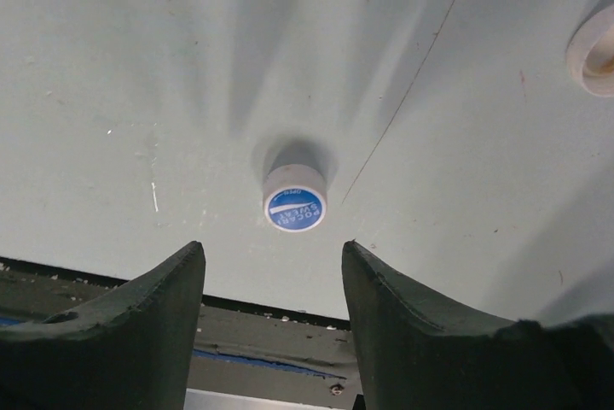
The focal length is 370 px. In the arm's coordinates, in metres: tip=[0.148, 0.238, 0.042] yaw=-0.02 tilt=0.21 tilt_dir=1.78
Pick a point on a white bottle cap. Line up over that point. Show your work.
White bottle cap: pixel (294, 185)
Where the gripper would land: (275, 211)
Offset right in the picture ~ 0.009 m
Offset up in the picture ~ 0.014 m
Picture right, in the arm's axes = (cos(yaw), sin(yaw)) = (cos(-0.02), sin(-0.02)) = (1.000, -0.020)
Picture up, in the arm's axes = (-sin(yaw), cos(yaw)) = (0.020, 1.000)
Move = offset right * picture right + offset up * picture up = 0.009 * (1.000, -0.020) + 0.014 * (0.020, 1.000) = (0.009, 0.014) m
New position = tip + move = (0.148, 0.238) + (0.009, 0.014) = (0.157, 0.252) m
Distance to move = sqrt(0.009**2 + 0.014**2) = 0.017 m
Lined up already (within 0.02 m)? 0.017 < 0.02, so yes
